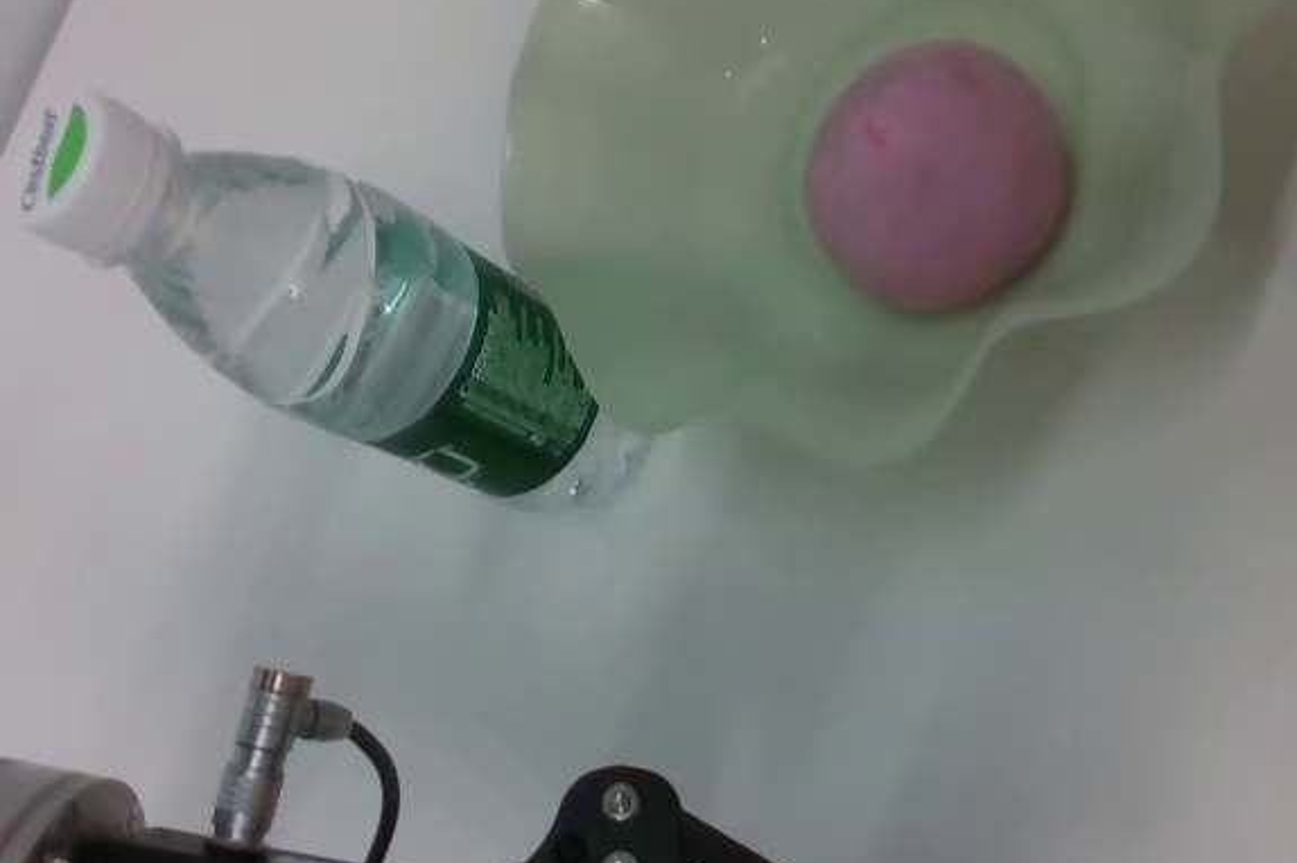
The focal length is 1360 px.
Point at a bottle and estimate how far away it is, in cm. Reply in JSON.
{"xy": [299, 279], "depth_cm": 31.1}
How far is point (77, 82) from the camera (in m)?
0.638
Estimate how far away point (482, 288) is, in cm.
34.6
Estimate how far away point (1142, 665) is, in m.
0.315
